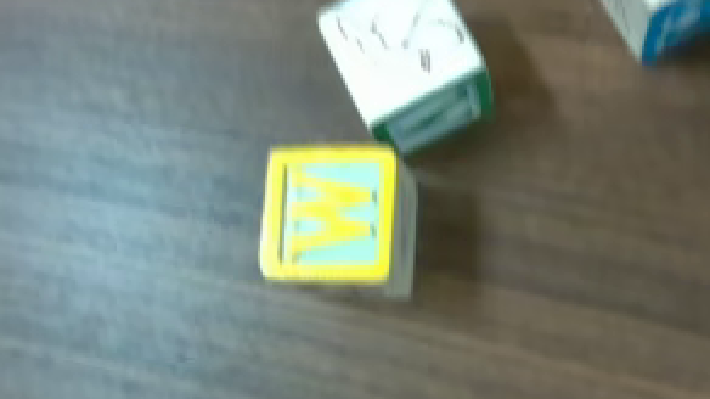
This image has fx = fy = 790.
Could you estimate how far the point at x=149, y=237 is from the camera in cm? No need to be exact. 22 centimeters.
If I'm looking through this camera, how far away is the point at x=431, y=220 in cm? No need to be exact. 20 centimeters.
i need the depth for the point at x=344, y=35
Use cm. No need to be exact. 19 centimeters.
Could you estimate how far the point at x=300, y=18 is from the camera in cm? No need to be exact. 22 centimeters.
